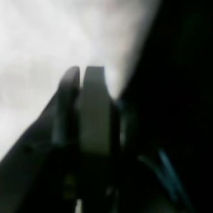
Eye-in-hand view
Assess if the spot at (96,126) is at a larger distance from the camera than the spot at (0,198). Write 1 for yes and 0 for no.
1
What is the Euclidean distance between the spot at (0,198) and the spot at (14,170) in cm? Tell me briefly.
Somewhere around 0.9 centimetres.
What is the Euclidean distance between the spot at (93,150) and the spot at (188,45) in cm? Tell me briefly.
Straight line: 3.9 centimetres.
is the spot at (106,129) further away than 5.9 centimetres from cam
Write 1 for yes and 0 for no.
1
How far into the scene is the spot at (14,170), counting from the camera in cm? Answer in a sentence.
I'd say 7.6 centimetres.
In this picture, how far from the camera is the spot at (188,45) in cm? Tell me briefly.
Looks like 9.9 centimetres.
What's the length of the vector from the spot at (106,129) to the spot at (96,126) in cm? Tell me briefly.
Around 0.3 centimetres.
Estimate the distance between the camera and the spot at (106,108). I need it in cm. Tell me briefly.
Roughly 9.5 centimetres.
